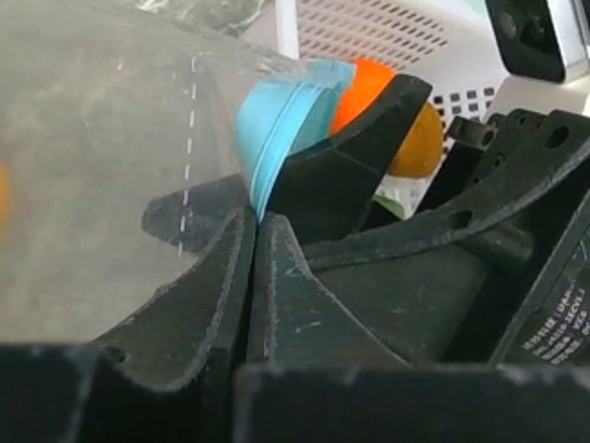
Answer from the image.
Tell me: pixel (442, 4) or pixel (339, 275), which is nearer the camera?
Pixel (339, 275)
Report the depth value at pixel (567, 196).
17.4 cm
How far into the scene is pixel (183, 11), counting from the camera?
44.7 cm
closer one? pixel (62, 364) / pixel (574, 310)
Pixel (62, 364)
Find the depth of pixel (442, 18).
50.3 cm
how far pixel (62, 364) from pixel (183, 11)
44.0 cm
